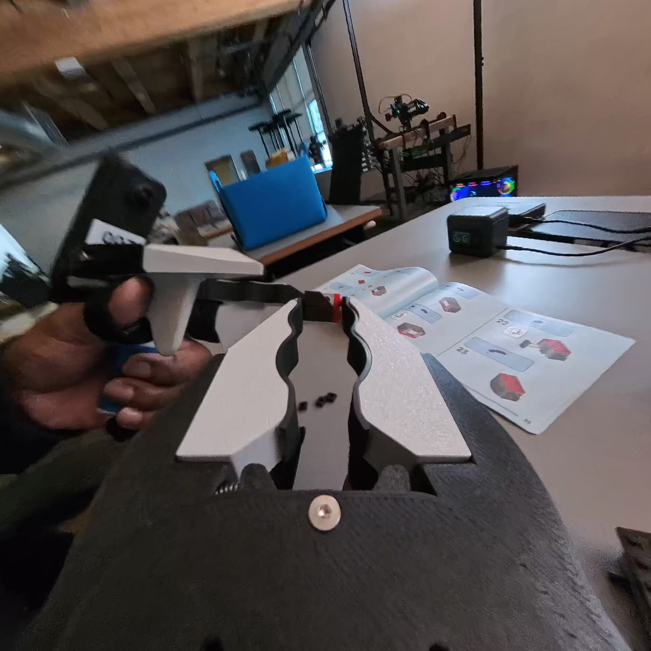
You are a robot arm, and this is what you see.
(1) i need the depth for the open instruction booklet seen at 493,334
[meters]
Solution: 0.27
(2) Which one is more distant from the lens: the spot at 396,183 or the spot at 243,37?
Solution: spot at 243,37
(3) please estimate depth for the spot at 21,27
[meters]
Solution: 2.89
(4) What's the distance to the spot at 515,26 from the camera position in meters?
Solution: 2.08
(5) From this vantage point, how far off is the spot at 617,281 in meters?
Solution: 0.28
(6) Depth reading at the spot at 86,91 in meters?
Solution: 4.38
